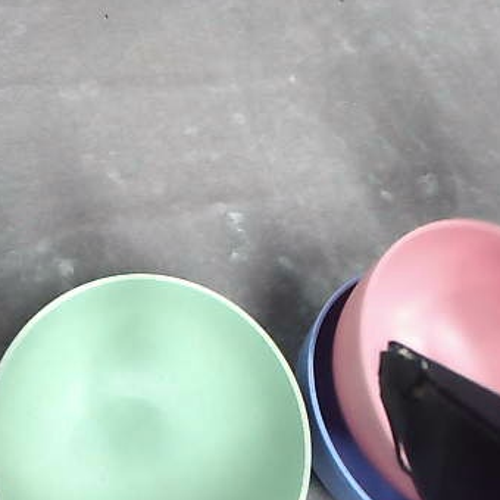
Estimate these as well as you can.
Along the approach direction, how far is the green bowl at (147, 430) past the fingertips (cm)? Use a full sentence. Moving straight along its axis, the tool tip reaches the level of the green bowl at (147, 430) after 19.3 centimeters.
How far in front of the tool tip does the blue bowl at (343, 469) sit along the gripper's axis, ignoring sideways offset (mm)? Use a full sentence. Projected onto the approach axis, the distance from the fingertips to the blue bowl at (343, 469) comes to 143 millimeters.
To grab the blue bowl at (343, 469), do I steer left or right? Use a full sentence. Horizontally, the blue bowl at (343, 469) is offset from the gripper to the right.
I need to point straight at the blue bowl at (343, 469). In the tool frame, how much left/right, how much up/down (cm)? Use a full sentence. In the tool frame, pointing the fingers straight at the blue bowl at (343, 469) calls for a shift of 8.3 centimeters to the right and 14.5 centimeters down.
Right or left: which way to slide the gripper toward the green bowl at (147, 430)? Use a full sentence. With respect to the fingers, the green bowl at (147, 430) is located on the left.
